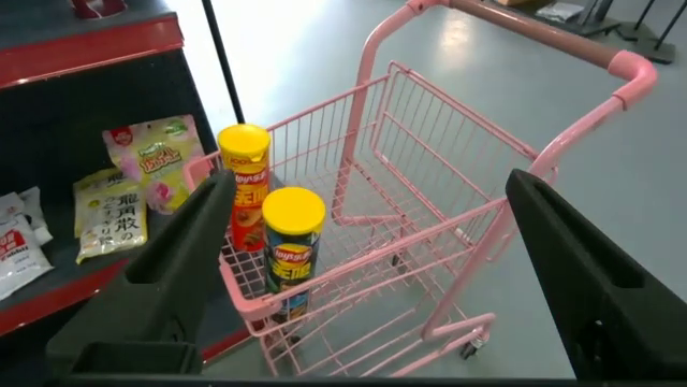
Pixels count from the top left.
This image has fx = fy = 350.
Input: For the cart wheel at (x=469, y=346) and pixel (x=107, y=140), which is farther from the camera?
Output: the cart wheel at (x=469, y=346)
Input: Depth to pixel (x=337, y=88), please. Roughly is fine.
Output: 221 centimetres
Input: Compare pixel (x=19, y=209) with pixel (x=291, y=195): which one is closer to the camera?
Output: pixel (x=291, y=195)
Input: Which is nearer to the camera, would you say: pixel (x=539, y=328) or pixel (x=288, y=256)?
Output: pixel (x=288, y=256)
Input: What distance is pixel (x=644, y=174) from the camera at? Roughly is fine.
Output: 168 centimetres
